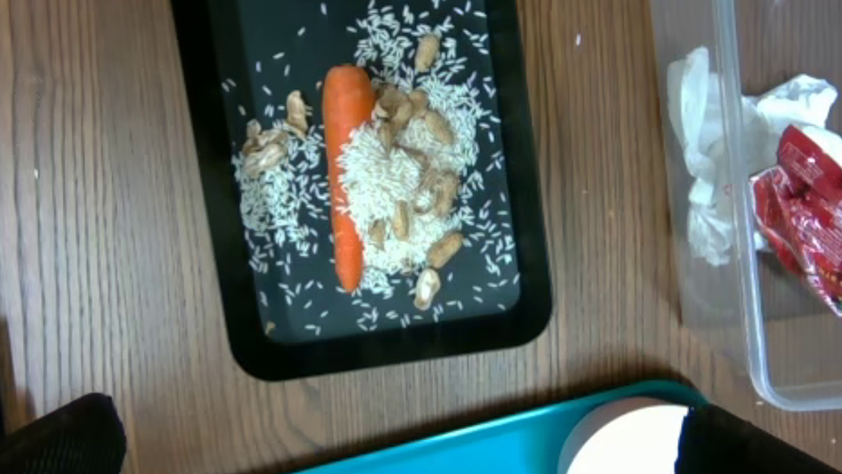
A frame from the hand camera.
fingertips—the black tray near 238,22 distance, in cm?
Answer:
31.5 centimetres
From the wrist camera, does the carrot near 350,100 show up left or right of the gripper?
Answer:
left
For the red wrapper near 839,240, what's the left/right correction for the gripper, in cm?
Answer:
22.8 centimetres to the right
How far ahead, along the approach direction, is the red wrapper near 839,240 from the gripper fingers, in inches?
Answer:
7.8 inches
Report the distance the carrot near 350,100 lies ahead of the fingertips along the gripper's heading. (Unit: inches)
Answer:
10.1 inches
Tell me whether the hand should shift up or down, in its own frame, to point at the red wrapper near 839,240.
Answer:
down
